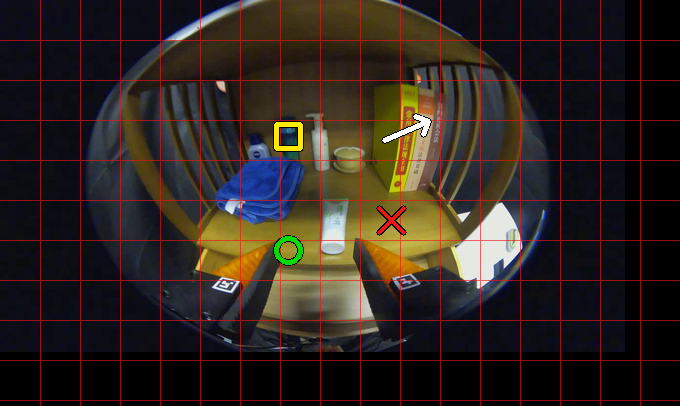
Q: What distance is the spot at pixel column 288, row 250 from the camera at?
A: 0.306 meters
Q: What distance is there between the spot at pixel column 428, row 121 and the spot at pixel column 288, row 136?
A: 0.417 meters
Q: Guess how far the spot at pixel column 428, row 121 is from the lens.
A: 0.282 meters
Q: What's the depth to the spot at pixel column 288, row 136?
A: 0.497 meters
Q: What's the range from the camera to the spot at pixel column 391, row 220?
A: 0.351 meters
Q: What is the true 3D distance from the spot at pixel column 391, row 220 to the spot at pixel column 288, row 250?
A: 0.252 meters
